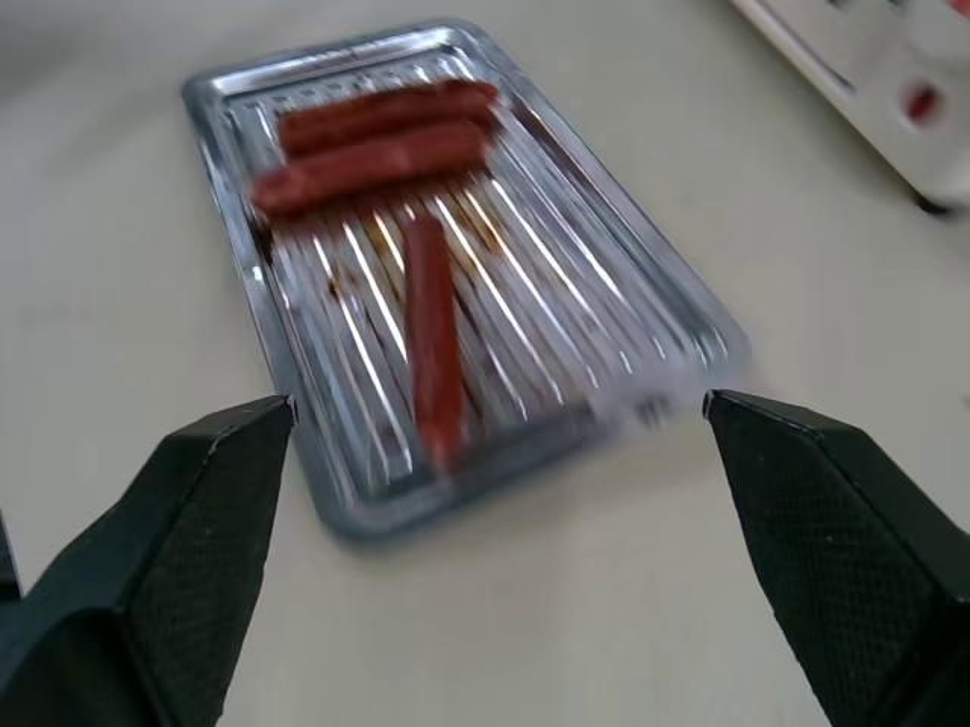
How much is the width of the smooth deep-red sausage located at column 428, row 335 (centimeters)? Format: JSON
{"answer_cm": 1.6}
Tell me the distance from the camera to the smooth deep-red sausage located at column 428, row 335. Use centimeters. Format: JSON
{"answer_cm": 19.9}
